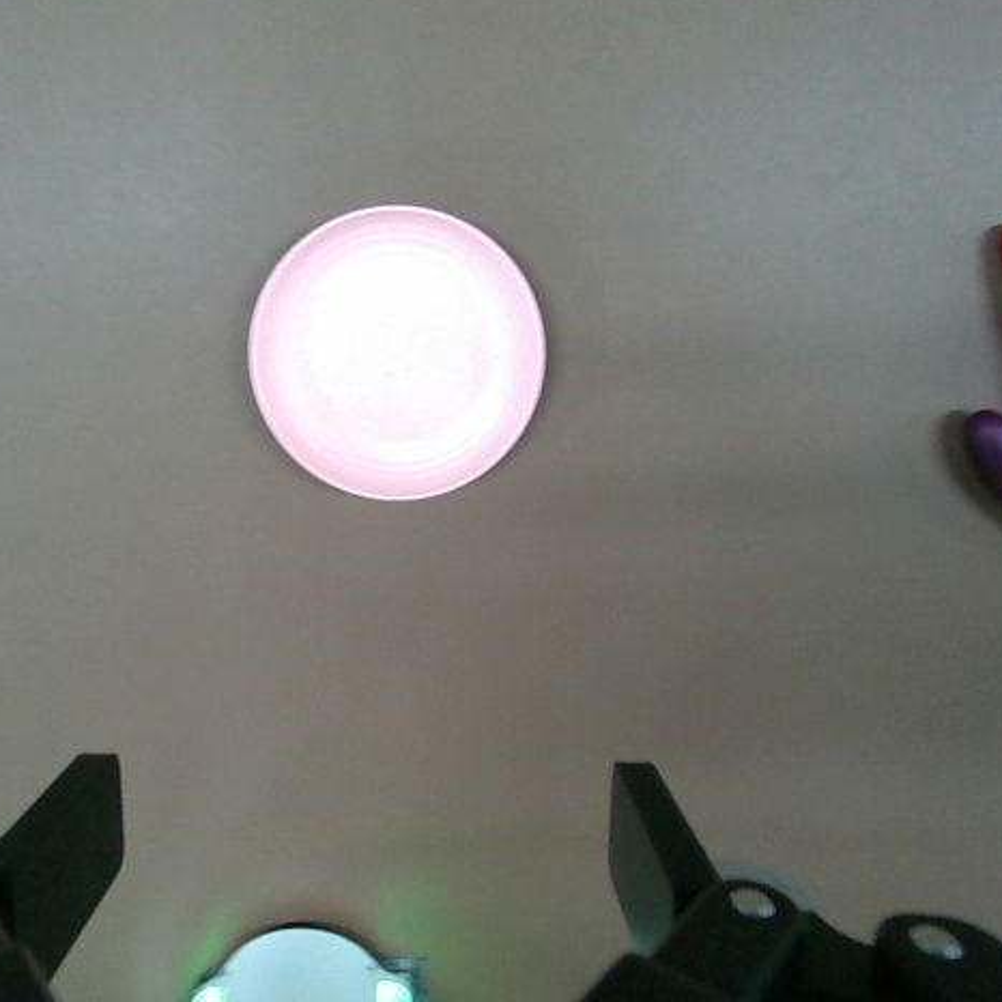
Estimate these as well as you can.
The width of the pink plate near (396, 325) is 0.20 m.
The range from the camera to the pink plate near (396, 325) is 0.58 m.
